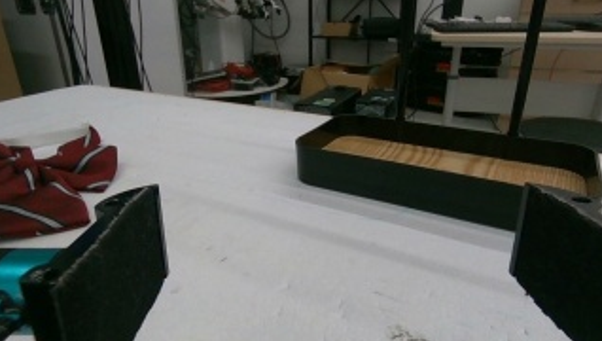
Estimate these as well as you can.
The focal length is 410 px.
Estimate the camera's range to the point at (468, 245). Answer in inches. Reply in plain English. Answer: Relative to the camera, the point at (468, 245) sits at a depth of 9.2 in.
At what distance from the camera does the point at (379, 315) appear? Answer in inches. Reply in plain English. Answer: The estimated depth of the point at (379, 315) from the camera is 7.2 in.
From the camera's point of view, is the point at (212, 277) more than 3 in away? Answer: Yes
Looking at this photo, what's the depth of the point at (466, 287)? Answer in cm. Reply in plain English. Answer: The point at (466, 287) appears at a camera distance of 20.0 cm.
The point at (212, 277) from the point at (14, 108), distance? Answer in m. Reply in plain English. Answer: A string stretched from the point at (212, 277) to the point at (14, 108) would measure 0.492 m.
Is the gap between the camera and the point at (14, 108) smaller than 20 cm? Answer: No
